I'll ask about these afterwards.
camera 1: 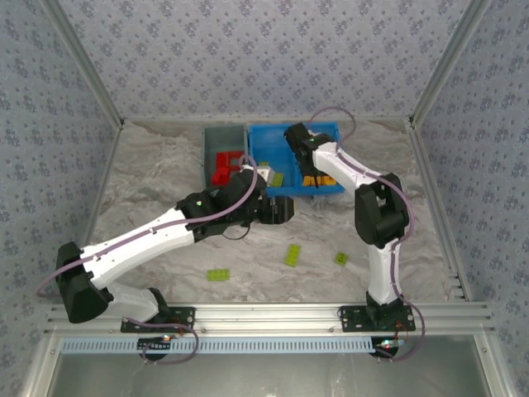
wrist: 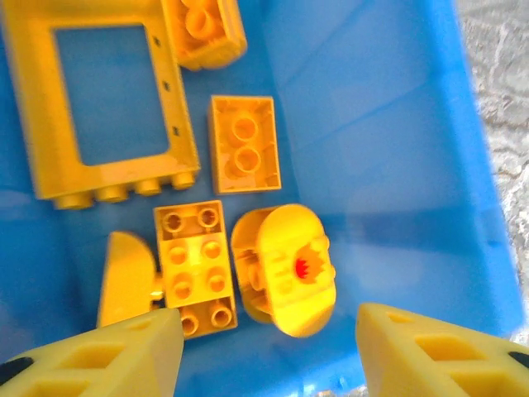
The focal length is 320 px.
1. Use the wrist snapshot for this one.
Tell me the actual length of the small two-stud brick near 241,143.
0.05 metres or so.
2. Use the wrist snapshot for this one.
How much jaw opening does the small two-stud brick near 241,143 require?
The small two-stud brick near 241,143: about 0.03 metres.
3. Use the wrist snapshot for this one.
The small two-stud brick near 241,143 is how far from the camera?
Looks like 0.16 metres.
